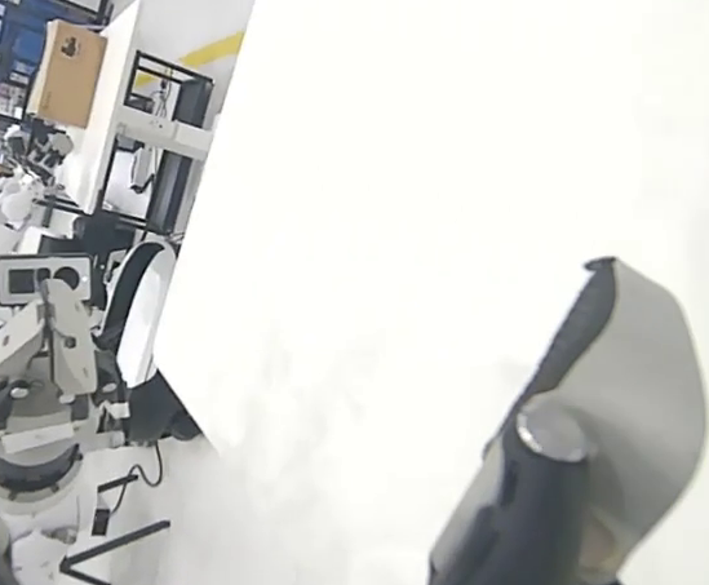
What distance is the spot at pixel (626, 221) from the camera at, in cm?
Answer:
~26.7 centimeters
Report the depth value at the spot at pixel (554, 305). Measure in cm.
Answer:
~28.9 centimeters
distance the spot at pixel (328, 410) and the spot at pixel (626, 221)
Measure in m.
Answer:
~0.230 meters
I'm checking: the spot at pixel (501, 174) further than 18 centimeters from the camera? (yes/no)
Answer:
Yes
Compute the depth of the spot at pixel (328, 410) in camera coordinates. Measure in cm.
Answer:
~41.4 centimeters
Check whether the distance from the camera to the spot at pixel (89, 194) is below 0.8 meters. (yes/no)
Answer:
No
